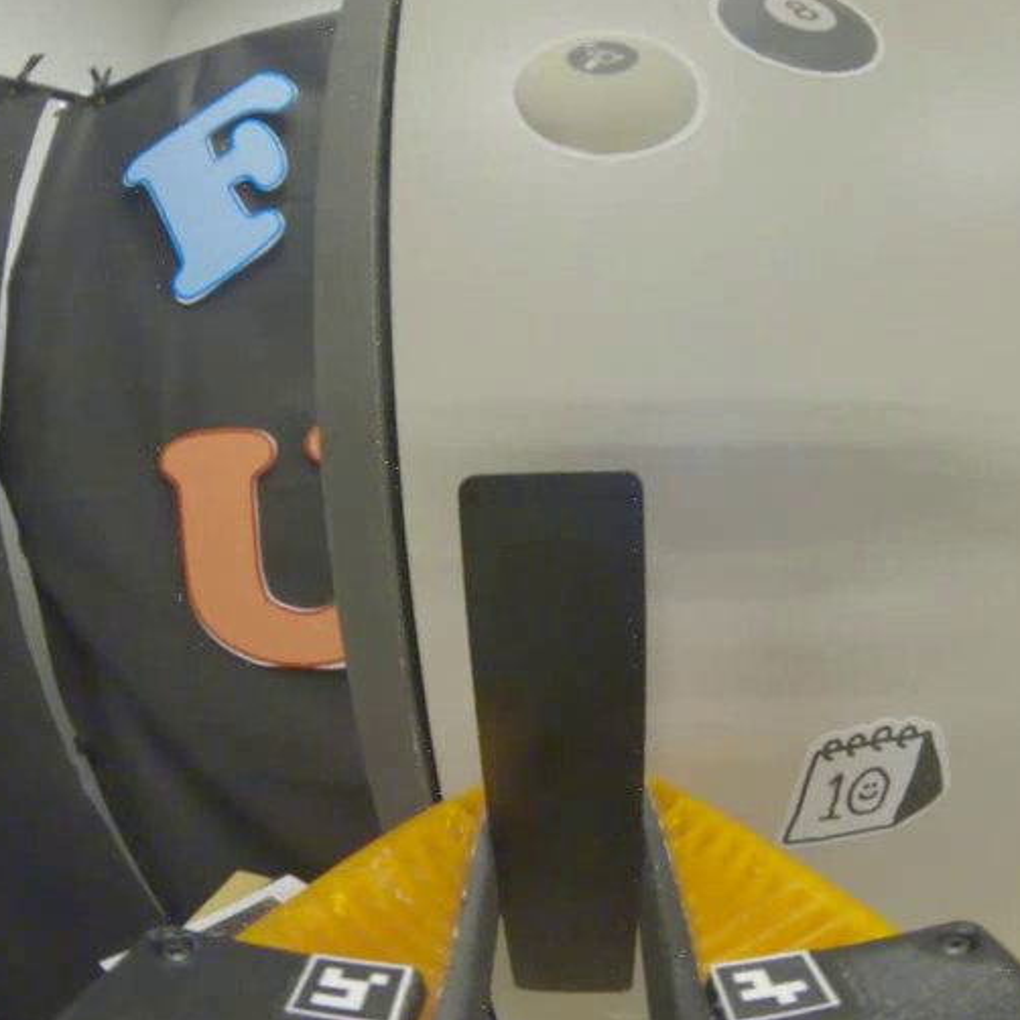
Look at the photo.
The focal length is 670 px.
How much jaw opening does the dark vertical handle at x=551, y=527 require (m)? ~0.03 m.
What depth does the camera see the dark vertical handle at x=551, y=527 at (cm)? ~11 cm.
